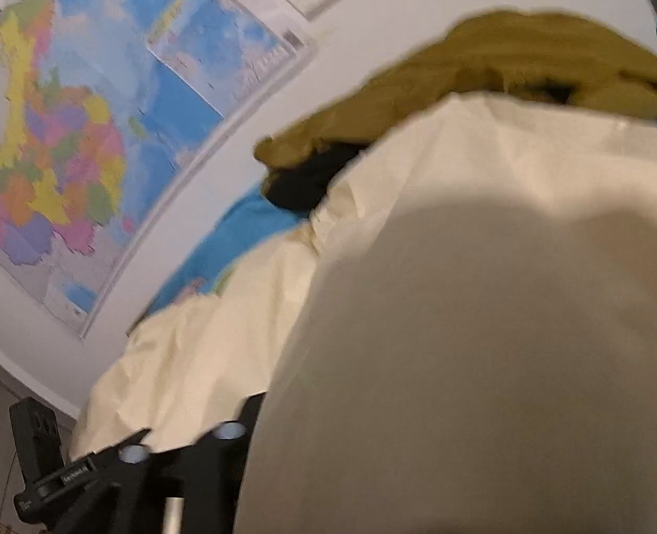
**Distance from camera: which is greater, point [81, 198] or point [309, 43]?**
Comparing point [309, 43] and point [81, 198], the more distant object is point [81, 198].

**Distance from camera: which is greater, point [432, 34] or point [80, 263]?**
Comparing point [80, 263] and point [432, 34], the more distant object is point [80, 263].

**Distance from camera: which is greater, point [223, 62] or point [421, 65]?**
Comparing point [421, 65] and point [223, 62], the more distant object is point [223, 62].

